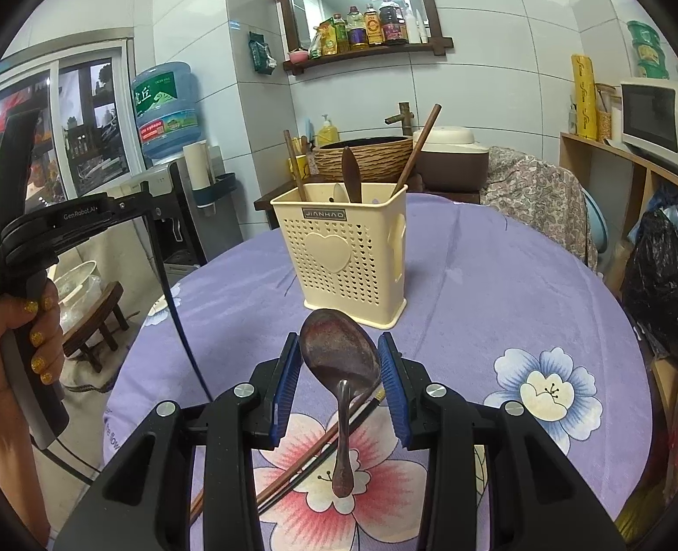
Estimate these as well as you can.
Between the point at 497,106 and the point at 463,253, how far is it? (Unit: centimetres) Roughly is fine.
93 centimetres
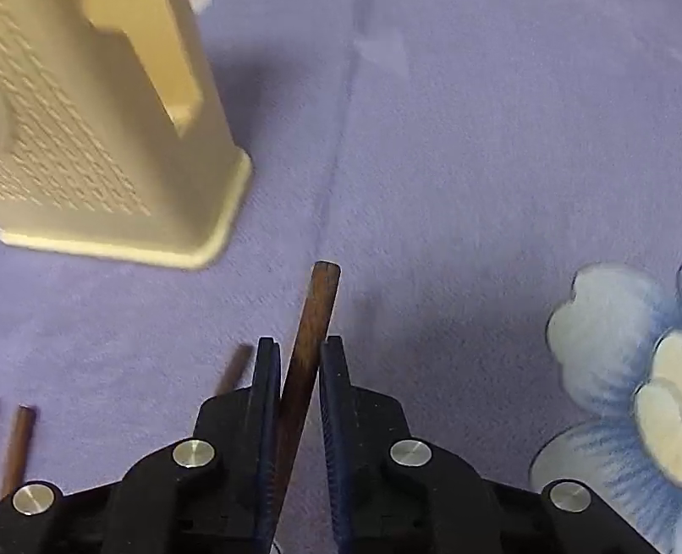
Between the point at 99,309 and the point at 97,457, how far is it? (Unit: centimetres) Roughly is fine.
6 centimetres
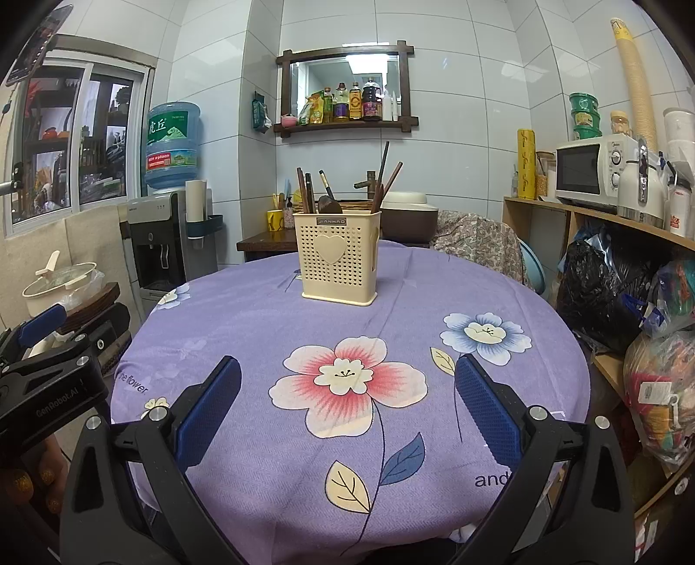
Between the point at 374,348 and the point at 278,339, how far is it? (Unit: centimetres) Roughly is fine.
13 centimetres
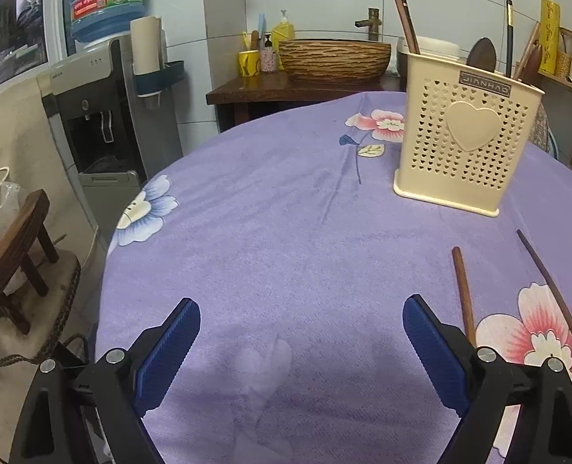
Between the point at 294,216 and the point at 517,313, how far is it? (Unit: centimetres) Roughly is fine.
22 centimetres
